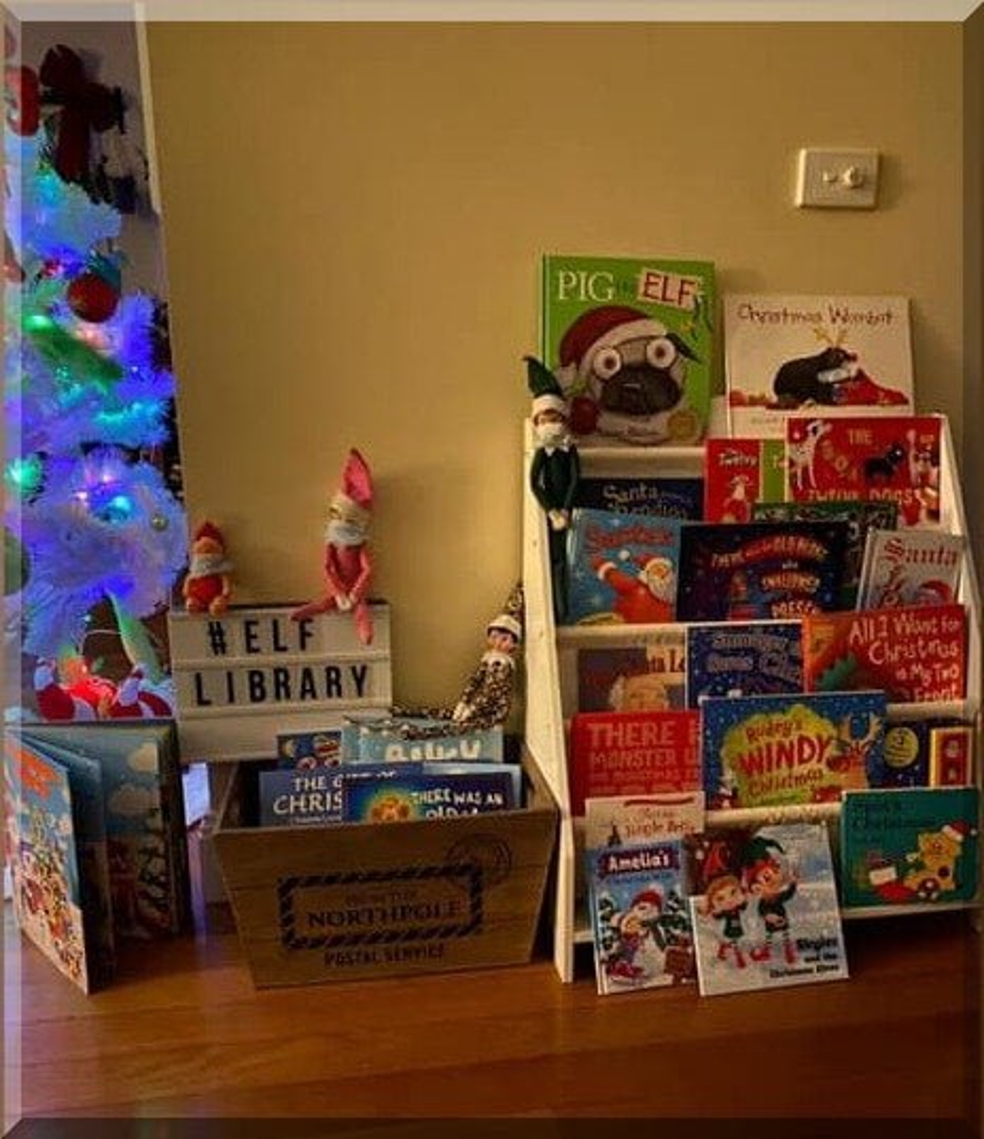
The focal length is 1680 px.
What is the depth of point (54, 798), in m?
2.09
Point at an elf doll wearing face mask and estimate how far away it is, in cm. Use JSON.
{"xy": [554, 471], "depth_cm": 219.5}
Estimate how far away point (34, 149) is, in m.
2.18
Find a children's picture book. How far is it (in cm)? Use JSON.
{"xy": [134, 815], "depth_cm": 219.0}
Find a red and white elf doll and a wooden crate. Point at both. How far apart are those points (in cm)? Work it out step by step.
Red and white elf doll: at (348, 550), depth ≈ 227.0 cm
Wooden crate: at (384, 891), depth ≈ 209.1 cm
Difference in the image plane ≈ 43.0 cm
Depth difference = 227.0 − 209.1 = 17.9 cm
Straight-line distance = √(difference in the image plane² + depth difference²) = √(43.0² + 17.9²) = 46.6 cm
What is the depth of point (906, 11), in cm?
228.8
